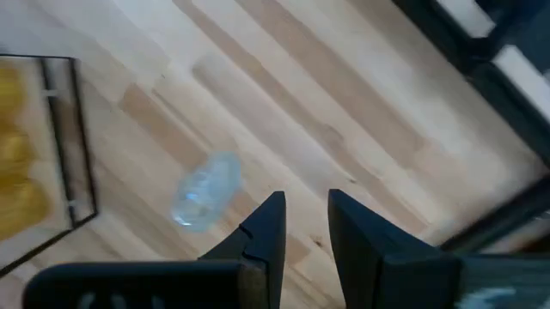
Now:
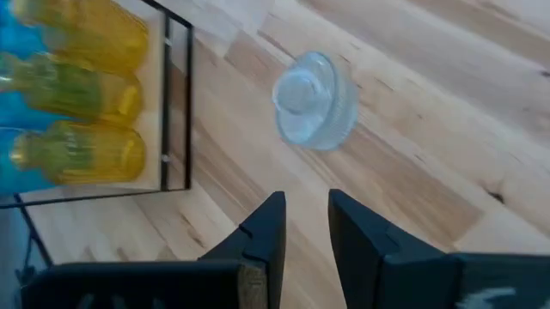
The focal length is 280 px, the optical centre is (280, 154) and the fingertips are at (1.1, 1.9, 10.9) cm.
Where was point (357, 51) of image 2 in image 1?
[242, 135]
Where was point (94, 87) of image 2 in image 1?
out of view
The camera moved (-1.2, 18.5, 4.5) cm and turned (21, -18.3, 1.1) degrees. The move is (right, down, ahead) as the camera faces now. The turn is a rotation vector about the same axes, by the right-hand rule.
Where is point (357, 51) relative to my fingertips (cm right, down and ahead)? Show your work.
Match in image 1: (242, 135)
Lens distortion: small
With the camera's turn undone = (242, 135) rotated by (-21, 18.3, -1.1) degrees = (334, 241)
Shift in y = 241 − 51 = 190 px
Pixels from centre = 241 − 154 = 87 px
Depth = (focal length × move down − pixels from centre × move ahead) ÷ shift = (280 × 18.5 − 87 × 4.5) ÷ 190 = (5180 − 391.5) ÷ 190 = 4788.5 ÷ 190 = 25.2 cm
Right of the camera = (x − centre x) × depth ÷ focal length = (357 − 280) × 25.2 ÷ 280 = 6.9 cm
Down from the camera = (y − centre y) × depth ÷ focal length = (51 − 154) × 25.2 ÷ 280 = -9.3 cm
Offset = (right, down, depth) − fingertips = (6.9, -9.3, 25.2) − (1.1, 1.9, 10.9) = (5.8, -11.2, 14.3) cm
Would the fingertips close on that exact spot? no
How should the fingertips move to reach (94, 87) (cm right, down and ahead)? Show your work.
Match in image 1: out of view, so can't triangulate
Depth by eye ≈ 27.4 cm
Right of the camera ≈ -18.3 cm
Down from the camera ≈ -6.7 cm
Offset = (right, down, depth) − fingertips = (-18.3, -6.7, 27.4) − (1.1, 1.9, 10.9) = (-19.4, -8.6, 16.5) cm
Would the fingertips close on that exact spot? no
